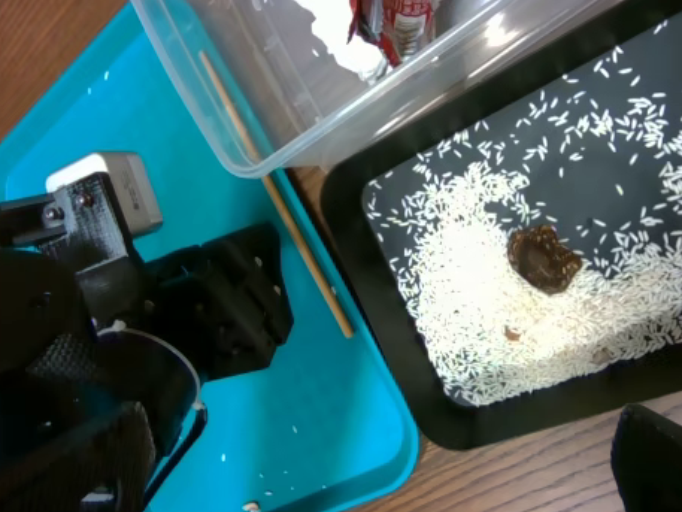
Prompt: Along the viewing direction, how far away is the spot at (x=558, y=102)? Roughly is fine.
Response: The spot at (x=558, y=102) sits about 11 inches away.

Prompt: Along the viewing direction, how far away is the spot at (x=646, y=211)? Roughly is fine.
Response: The spot at (x=646, y=211) sits about 10 inches away.

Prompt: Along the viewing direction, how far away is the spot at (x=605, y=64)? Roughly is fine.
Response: The spot at (x=605, y=64) sits about 10 inches away.

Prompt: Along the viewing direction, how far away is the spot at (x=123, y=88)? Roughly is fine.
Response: The spot at (x=123, y=88) sits about 16 inches away.

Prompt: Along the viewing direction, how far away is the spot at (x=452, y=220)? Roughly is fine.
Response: The spot at (x=452, y=220) sits about 12 inches away.

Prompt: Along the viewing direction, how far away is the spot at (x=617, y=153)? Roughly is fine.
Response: The spot at (x=617, y=153) sits about 10 inches away.

